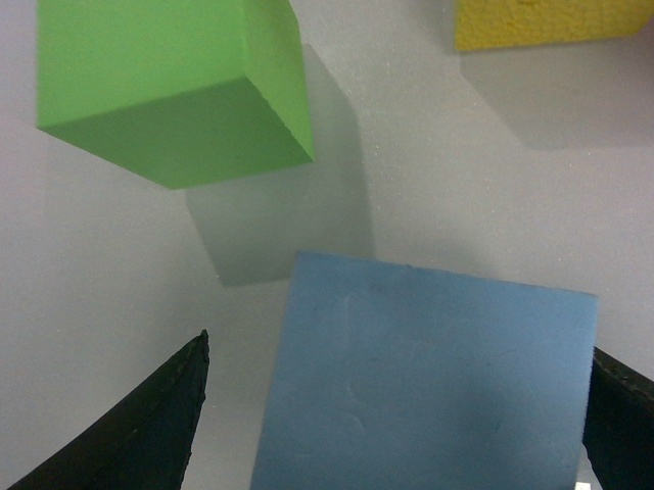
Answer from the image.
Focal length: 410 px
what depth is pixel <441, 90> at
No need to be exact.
Measured from the camera, pixel <441, 90> is 15 centimeters away.
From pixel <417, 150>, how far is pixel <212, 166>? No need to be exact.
As the crow flies, pixel <417, 150> to pixel <212, 166> is 8 centimeters.
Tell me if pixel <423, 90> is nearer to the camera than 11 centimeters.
no
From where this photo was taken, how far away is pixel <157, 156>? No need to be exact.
The z-distance from the camera to pixel <157, 156> is 13 centimeters.
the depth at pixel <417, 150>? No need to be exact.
Measured from the camera, pixel <417, 150> is 15 centimeters away.
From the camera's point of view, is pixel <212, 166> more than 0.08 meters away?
yes
